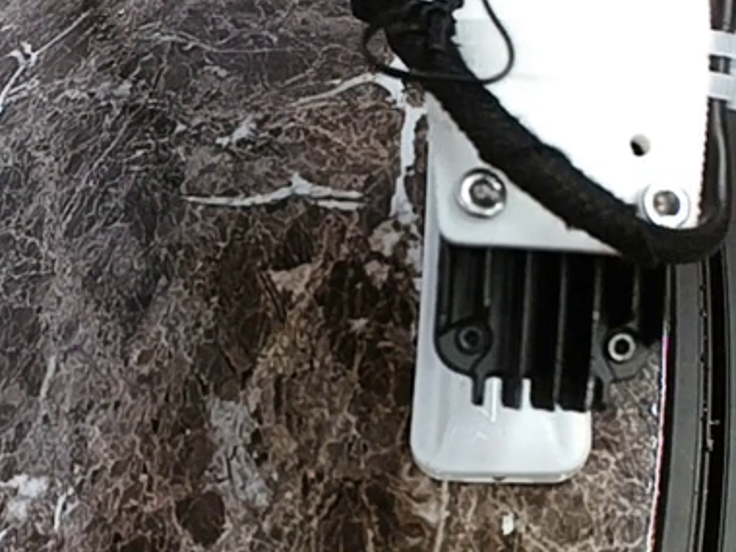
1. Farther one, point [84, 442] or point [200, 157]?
point [200, 157]
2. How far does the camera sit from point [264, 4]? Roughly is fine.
32 cm
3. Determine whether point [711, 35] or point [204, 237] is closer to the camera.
point [711, 35]
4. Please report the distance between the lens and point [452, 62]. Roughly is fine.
8 cm
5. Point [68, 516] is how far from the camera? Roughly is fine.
19 cm
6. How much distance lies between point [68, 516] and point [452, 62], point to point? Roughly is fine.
18 cm
